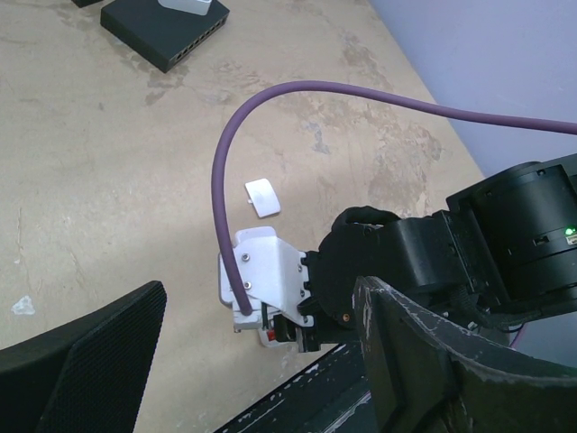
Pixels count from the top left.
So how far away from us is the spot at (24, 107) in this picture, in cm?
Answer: 40.2
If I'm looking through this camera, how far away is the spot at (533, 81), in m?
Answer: 0.696
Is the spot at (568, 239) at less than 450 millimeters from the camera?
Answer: Yes
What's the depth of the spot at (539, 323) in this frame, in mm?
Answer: 646
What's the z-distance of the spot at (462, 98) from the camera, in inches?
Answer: 31.6
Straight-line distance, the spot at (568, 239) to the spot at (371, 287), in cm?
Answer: 13.5
